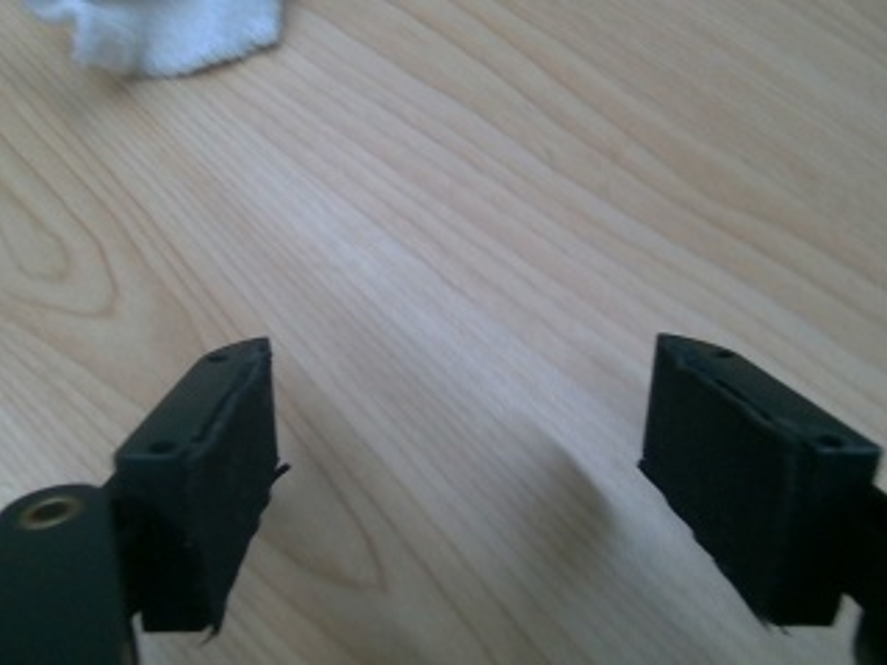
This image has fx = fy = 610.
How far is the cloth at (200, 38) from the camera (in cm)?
14.9
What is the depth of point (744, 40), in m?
0.18
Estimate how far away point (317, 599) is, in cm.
10.2
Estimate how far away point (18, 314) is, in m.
0.12
